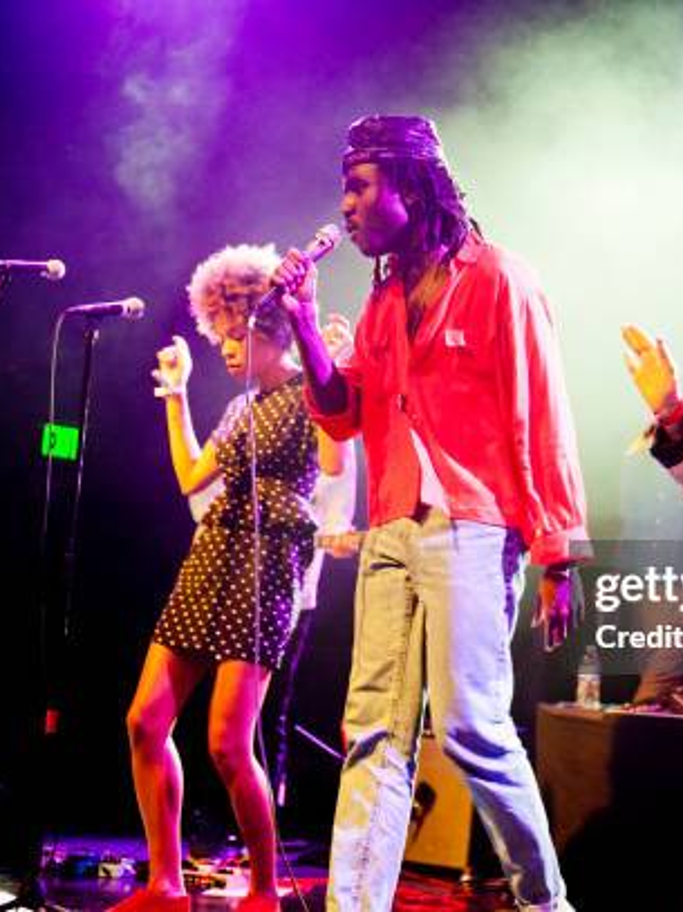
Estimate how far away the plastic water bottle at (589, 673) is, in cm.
651.8
